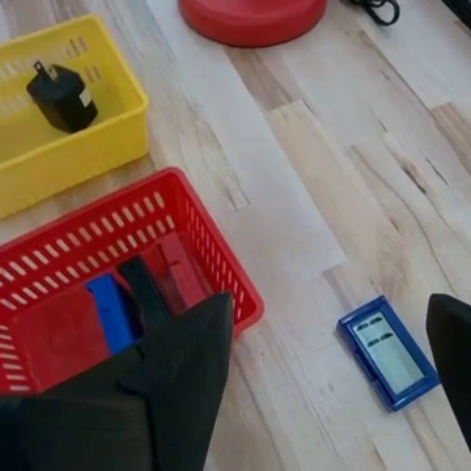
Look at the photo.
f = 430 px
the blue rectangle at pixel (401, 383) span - 6.2 cm
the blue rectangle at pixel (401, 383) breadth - 3.5 cm
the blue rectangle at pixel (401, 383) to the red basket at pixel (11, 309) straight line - 24.7 cm
